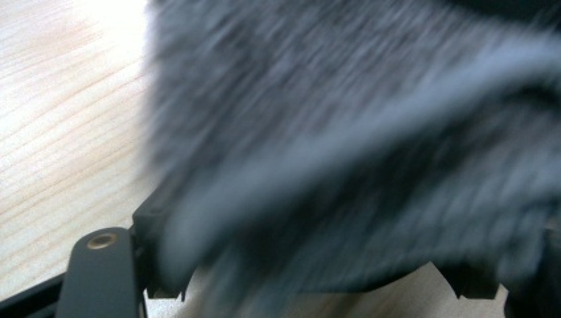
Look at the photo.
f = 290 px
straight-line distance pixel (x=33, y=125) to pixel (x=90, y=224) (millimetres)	60
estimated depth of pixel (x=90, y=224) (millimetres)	103
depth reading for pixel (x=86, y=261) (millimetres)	54
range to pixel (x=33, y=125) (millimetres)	126
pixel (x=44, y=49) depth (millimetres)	150
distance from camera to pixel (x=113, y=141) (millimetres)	122
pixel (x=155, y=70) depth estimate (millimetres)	140
